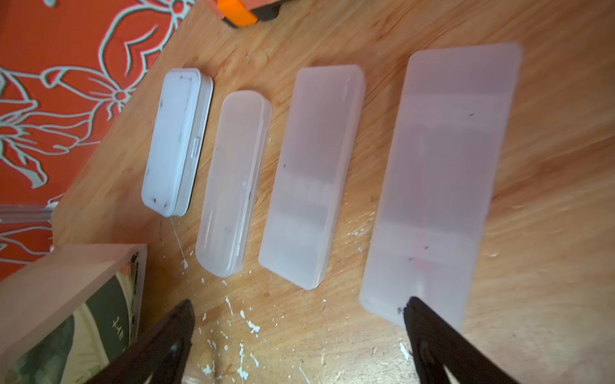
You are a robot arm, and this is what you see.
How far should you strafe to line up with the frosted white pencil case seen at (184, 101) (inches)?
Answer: left 6.7 inches
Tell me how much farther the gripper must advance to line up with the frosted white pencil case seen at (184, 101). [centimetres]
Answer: around 26.5 centimetres
